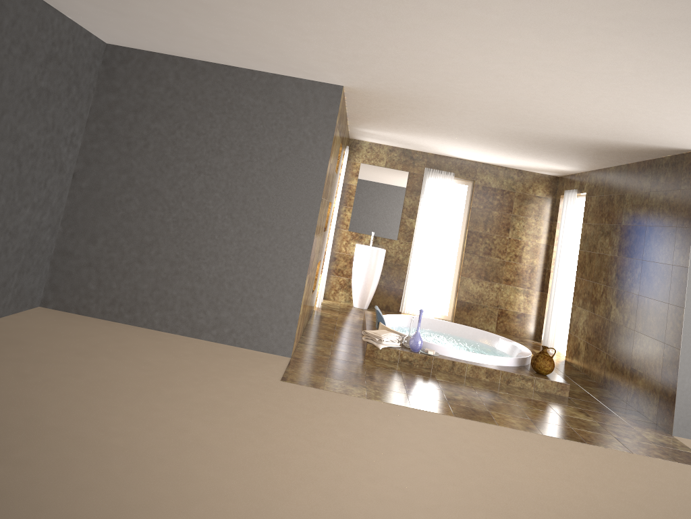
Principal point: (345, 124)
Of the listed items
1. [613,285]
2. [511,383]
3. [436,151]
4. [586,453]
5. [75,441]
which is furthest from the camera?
[436,151]

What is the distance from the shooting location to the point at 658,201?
5950mm

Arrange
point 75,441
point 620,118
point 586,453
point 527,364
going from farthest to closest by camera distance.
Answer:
point 527,364 > point 620,118 > point 586,453 > point 75,441

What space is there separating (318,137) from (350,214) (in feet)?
12.8

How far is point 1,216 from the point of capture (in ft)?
14.7

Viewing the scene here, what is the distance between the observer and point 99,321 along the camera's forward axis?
5.17m

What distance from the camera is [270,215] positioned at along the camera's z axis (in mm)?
5354

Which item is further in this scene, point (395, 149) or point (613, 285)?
point (395, 149)

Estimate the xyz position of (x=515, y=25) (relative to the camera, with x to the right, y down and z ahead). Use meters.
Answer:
(0.93, -0.54, 3.17)

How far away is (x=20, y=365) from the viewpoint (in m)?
3.74

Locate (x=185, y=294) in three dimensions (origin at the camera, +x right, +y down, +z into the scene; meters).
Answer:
(-1.44, 1.53, 5.26)

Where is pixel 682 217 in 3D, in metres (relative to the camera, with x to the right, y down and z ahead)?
(3.15, 0.87, 5.45)

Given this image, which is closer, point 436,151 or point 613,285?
point 613,285

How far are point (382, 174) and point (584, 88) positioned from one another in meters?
5.32

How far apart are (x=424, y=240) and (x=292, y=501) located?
6501mm

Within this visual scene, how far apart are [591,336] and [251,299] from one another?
424cm

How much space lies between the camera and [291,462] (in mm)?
3095

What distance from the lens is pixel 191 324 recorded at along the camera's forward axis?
5226 mm

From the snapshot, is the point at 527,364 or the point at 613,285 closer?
the point at 527,364

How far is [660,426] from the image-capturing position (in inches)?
205

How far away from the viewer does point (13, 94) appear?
14.3 feet

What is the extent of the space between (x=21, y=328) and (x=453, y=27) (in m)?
3.98

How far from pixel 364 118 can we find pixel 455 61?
10.4 feet
